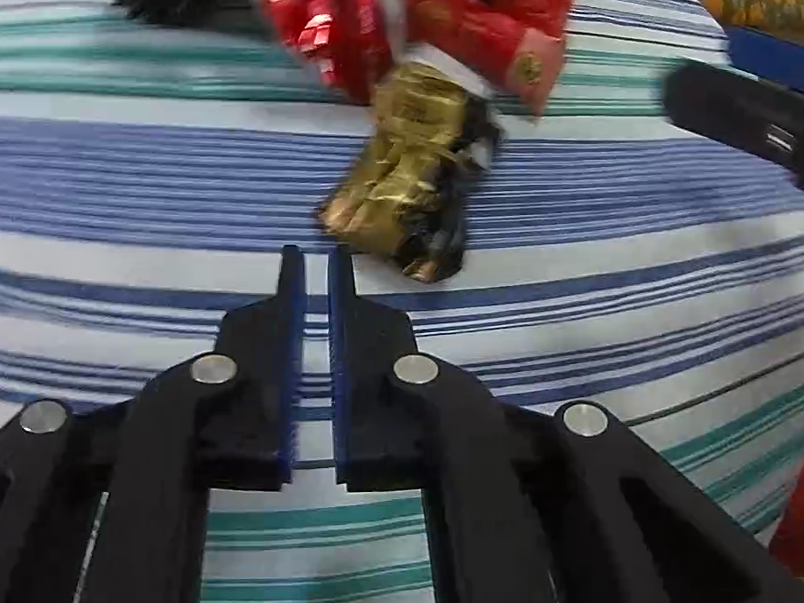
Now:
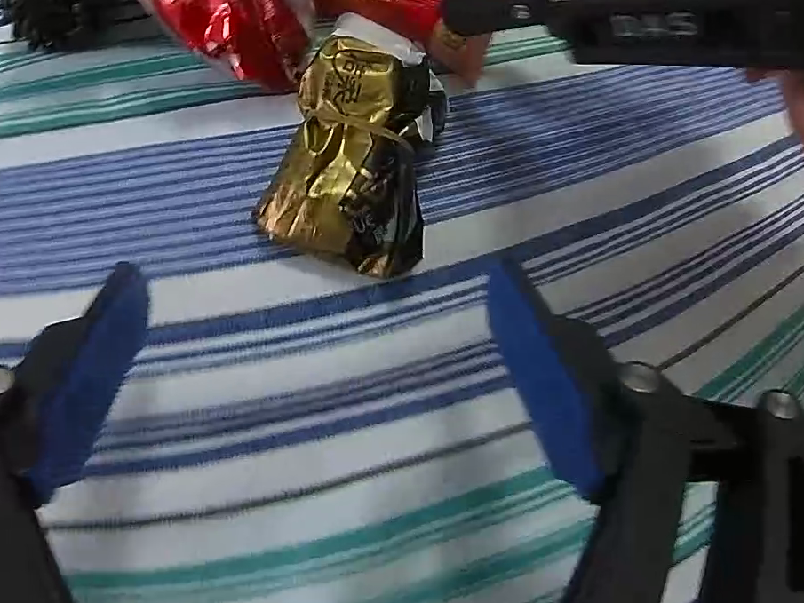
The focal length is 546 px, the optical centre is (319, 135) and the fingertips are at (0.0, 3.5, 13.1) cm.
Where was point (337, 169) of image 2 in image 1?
[396, 179]
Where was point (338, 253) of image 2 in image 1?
[388, 254]
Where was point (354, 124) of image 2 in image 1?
[417, 142]
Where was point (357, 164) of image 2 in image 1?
[416, 177]
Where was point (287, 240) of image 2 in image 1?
[343, 235]
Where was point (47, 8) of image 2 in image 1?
out of view
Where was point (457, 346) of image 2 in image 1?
[474, 361]
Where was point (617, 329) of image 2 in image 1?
[613, 376]
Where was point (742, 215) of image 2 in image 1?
[750, 297]
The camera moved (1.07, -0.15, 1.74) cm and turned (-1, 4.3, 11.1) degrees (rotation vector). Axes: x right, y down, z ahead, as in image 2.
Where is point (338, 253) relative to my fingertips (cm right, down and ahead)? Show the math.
In image 1: (388, 254)
Lens distortion: too large to triangulate
Depth ≈ 15.3 cm
Right of the camera = (x − centre x) × depth ÷ focal length = (338 − 319) × 15.3 ÷ 546 = 0.5 cm
Down from the camera = (y − centre y) × depth ÷ focal length = (253 − 135) × 15.3 ÷ 546 = 3.3 cm
From the fingertips = (right, down, depth) − fingertips = (0.5, 3.3, 15.3) − (0.0, 3.5, 13.1) = (0.5, -0.2, 2.2) cm
Would the fingertips close on that exact spot? no
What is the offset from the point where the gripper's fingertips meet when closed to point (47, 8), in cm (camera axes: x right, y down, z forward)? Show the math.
In image 1: out of view, so can't triangulate
Depth ≈ 18.8 cm
Right of the camera ≈ -10.5 cm
Down from the camera ≈ -4.9 cm
From the fingertips = (right, down, depth) − fingertips = (-10.5, -4.9, 18.8) − (0.0, 3.5, 13.1) = (-10.5, -8.4, 5.7) cm
Would the fingertips close on that exact spot? no
